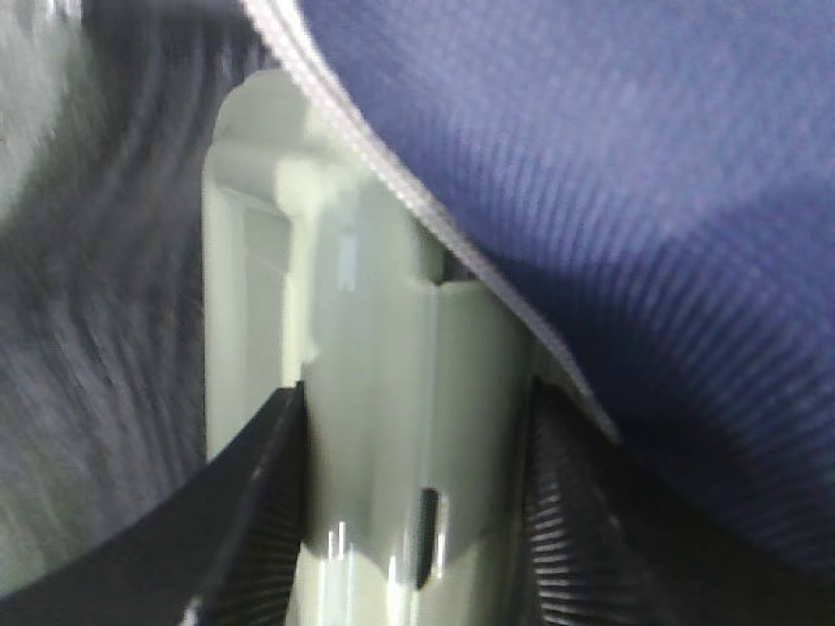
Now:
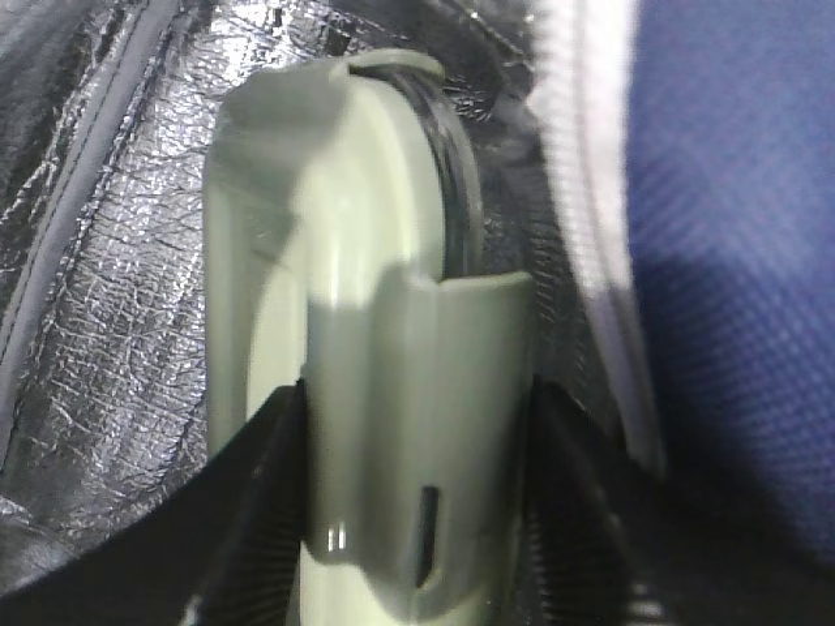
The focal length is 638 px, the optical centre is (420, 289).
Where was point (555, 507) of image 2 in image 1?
on the gripper
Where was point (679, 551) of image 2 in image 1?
on the gripper
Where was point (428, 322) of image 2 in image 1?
moved
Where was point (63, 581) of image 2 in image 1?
on the gripper
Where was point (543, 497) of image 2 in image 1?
on the gripper
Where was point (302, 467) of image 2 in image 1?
on the gripper
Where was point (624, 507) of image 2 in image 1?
on the gripper
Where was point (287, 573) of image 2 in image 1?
on the gripper
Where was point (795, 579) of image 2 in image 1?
on the gripper
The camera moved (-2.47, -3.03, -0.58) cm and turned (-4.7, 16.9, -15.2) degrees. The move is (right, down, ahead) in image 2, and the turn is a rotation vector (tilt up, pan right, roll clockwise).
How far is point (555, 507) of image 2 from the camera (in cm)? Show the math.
Same point in image 1: it moves with the camera, so can't triangulate
Depth ≈ 9.5 cm
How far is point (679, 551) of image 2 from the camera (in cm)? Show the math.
Same point in image 1: it moves with the camera, so can't triangulate
Depth ≈ 6.8 cm
